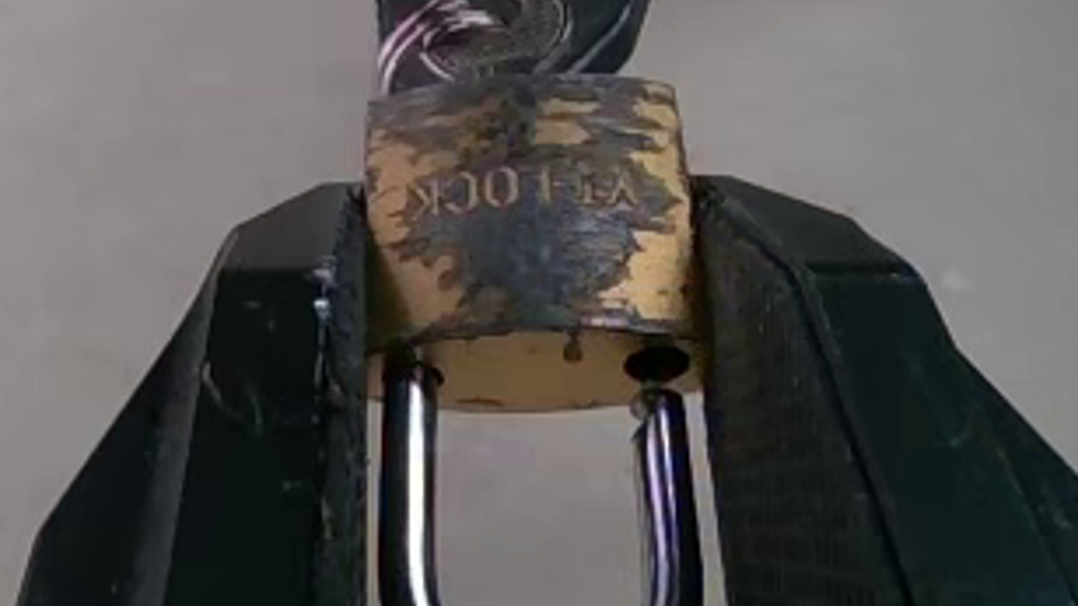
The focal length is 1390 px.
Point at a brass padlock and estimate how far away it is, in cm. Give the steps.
Pixel: (523, 194)
Edges: (523, 80), (540, 409)
Size in pixels = sqrt((540 - 523)^2 + (409 - 80)^2) = 329 px
Actual size: about 2.4 cm
Distance from the camera = focal length * actual size / size in pixels = 1390 * 2.4 / 329 = 10.1 cm
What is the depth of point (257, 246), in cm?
8.5
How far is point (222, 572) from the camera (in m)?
0.06
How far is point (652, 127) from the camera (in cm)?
9.9
